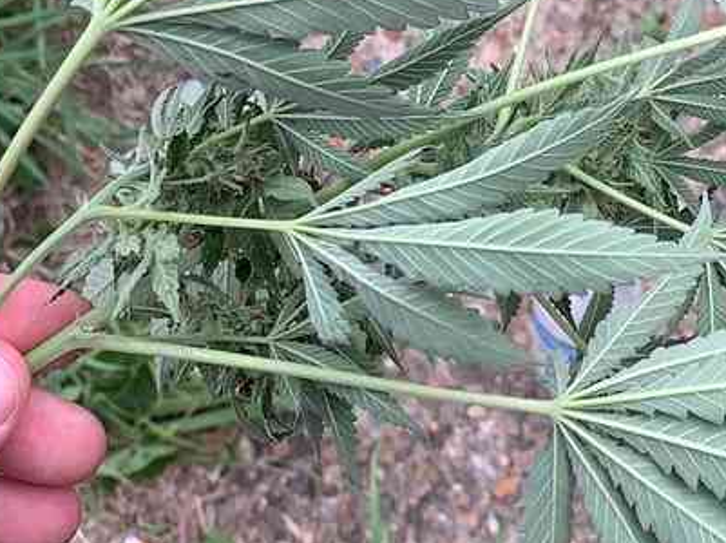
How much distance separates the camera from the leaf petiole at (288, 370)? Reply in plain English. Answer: About 16.6 in.
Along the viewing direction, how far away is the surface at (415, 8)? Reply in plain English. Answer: It's roughly 16.2 in from the lens.
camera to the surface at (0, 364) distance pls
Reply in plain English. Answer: Looks like 18.8 in.
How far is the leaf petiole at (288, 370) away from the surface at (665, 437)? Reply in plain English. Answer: Somewhere around 3.2 in.
